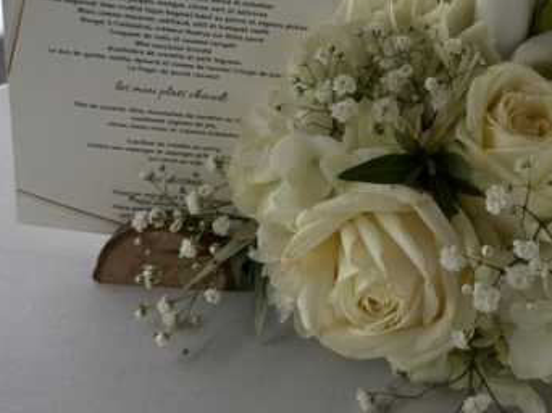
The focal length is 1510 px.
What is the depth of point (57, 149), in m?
0.716
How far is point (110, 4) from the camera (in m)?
0.682
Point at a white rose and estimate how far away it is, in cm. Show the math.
Pixel: (378, 275)
Edge pixels: (294, 234), (472, 321)
Size in pixels = √((472 - 294)² + (321 - 234)²) = 198 px
Physical size ≈ 8.1 cm
Depth = focal length × physical size / size in pixels = 1510 × 8.1 / 198 = 61.8 cm
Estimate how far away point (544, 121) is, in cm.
62.3
